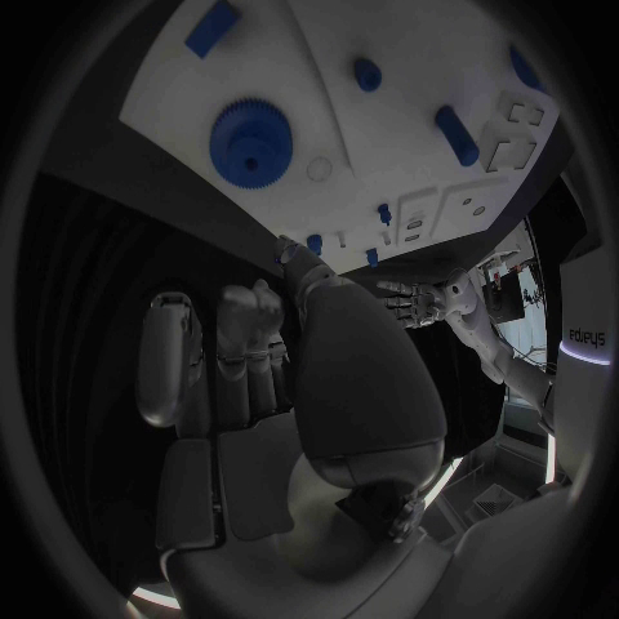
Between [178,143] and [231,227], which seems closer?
[178,143]

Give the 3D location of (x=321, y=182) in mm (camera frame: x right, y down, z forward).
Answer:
(16, -99, 151)

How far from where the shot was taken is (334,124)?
100 millimetres

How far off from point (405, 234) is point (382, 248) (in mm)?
56

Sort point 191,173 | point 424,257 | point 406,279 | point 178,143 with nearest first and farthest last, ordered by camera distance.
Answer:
point 178,143 < point 191,173 < point 424,257 < point 406,279

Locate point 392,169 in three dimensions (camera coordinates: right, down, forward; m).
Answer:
(0.087, -0.111, 0.138)

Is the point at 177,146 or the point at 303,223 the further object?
the point at 303,223

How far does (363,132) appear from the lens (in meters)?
0.094

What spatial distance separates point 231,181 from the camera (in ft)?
0.375

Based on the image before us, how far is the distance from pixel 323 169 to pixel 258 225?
0.094 m

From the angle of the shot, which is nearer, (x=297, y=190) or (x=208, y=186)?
(x=208, y=186)

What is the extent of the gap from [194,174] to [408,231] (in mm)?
279

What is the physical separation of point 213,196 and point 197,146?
0.051 m

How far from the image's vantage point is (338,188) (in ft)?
0.528

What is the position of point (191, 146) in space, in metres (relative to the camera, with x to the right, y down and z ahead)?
(-0.085, -0.097, 0.090)

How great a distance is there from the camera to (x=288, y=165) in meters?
0.118

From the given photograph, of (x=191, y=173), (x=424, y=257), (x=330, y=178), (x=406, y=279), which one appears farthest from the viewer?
(x=406, y=279)

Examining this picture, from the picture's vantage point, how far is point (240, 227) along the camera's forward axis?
19.3 cm

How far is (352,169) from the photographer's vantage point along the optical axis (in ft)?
0.417

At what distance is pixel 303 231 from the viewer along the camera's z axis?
0.220 metres

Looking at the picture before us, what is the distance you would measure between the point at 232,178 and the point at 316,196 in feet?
0.292

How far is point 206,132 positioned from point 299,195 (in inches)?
3.97

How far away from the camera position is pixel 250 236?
8.40 inches
